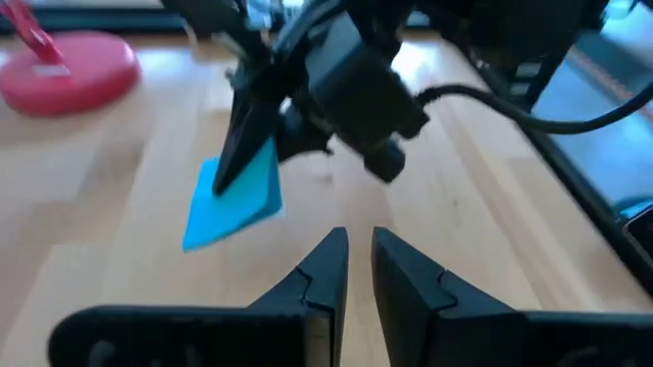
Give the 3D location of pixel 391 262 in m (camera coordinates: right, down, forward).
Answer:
(0.016, 0.019, 0.083)

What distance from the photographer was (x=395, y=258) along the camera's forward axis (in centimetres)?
8.2

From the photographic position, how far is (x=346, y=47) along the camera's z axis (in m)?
0.151

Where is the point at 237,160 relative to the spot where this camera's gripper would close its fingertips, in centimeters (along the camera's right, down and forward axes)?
(-6.8, -3.5, 9.7)

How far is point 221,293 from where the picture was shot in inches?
9.65

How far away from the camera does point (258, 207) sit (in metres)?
0.193

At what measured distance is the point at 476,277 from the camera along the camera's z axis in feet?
0.867

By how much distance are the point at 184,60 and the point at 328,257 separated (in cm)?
46.2

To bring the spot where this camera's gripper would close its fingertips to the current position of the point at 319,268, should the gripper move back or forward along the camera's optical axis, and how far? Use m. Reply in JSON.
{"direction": "back", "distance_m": 0.035}

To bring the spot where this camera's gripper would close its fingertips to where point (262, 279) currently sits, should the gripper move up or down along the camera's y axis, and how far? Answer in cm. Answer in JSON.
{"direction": "down", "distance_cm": 5.3}

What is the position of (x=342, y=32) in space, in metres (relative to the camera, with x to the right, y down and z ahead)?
(0.006, -0.077, 0.165)

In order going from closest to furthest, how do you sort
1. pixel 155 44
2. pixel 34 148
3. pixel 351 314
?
pixel 351 314
pixel 34 148
pixel 155 44

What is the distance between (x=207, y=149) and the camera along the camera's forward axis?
0.343m

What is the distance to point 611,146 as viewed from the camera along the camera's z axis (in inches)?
62.09

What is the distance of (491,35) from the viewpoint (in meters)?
0.157

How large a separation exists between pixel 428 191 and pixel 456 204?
0.095 feet

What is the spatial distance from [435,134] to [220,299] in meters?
0.282

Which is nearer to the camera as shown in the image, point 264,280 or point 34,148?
point 264,280

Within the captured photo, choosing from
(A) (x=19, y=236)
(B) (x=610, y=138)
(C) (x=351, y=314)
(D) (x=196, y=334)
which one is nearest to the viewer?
(D) (x=196, y=334)

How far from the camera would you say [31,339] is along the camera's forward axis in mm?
217

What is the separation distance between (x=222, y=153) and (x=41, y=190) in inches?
8.47

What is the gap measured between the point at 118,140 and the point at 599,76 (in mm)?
2585

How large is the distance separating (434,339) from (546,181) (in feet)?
1.138

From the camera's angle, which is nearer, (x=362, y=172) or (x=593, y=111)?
(x=362, y=172)

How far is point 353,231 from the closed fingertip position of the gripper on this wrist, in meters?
0.178

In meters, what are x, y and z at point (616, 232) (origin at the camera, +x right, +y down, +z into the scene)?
(0.256, 0.041, 0.291)

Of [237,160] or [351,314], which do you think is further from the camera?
[351,314]
